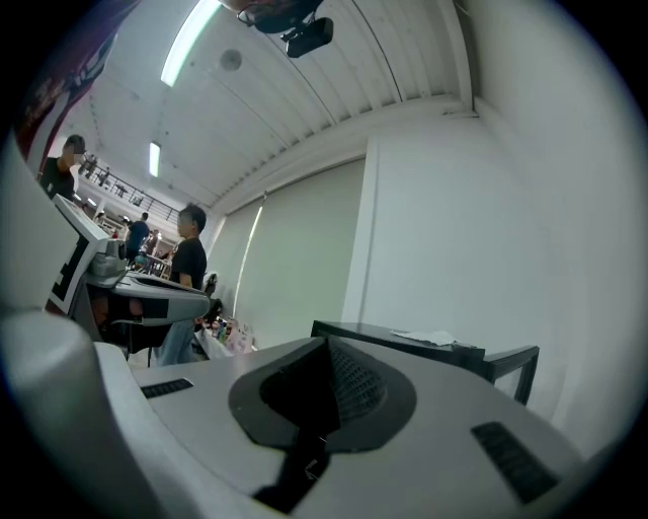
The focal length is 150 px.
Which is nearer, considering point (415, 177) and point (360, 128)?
point (415, 177)

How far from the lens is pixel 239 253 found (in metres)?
2.260

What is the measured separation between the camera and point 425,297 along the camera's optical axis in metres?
0.665

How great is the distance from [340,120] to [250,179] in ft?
5.823

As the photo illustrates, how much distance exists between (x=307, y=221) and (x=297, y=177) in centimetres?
79.8

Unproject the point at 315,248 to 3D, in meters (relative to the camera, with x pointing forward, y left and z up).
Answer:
(1.444, 0.093, 0.086)

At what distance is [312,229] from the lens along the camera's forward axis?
1556mm

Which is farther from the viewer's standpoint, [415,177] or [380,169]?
[380,169]

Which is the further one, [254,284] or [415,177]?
[254,284]

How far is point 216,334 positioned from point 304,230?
1.824 m

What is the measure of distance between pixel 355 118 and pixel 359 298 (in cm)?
185.4

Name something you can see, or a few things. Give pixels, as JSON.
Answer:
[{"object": "fridge", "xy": [425, 346]}]

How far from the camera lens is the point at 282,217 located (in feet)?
6.342

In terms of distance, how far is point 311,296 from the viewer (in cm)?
128.0

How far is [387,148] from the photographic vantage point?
116.7cm

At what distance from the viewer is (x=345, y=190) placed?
1.506 meters

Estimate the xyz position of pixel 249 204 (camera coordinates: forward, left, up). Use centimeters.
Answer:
(272.4, 147.7, 104.9)

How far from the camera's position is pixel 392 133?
3.961 ft
